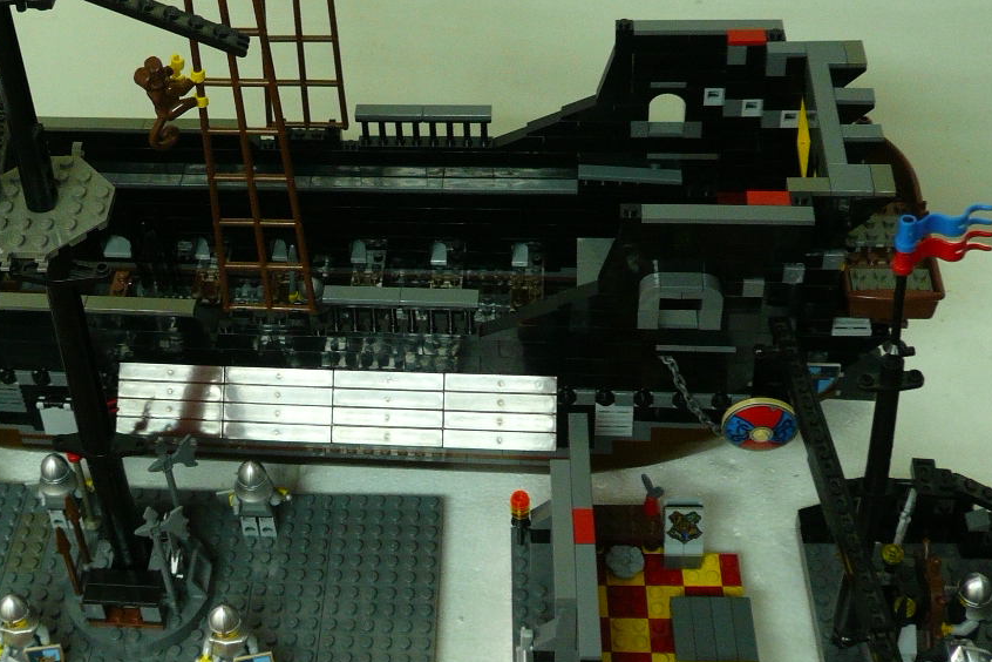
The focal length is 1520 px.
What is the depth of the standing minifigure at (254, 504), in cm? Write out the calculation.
Opposite edges: (255, 460), (255, 538)
True size: about 3.5 cm
Size in the image = 538 - 460 = 78 px
Depth = focal length * true size / size in the image = 1520 * 3.5 / 78 = 68.2 cm
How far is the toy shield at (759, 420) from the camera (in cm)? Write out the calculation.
Opposite edges: (720, 424), (797, 423)
True size: about 3.2 cm
Size in the image = sqrt((797 - 720)^2 + (424 - 423)^2) = 77 px
Depth = focal length * true size / size in the image = 1520 * 3.2 / 77 = 63.2 cm
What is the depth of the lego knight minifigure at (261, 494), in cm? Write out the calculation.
Opposite edges: (256, 460), (256, 538)
True size: about 3.5 cm
Size in the image = 538 - 460 = 78 px
Depth = focal length * true size / size in the image = 1520 * 3.5 / 78 = 68.2 cm
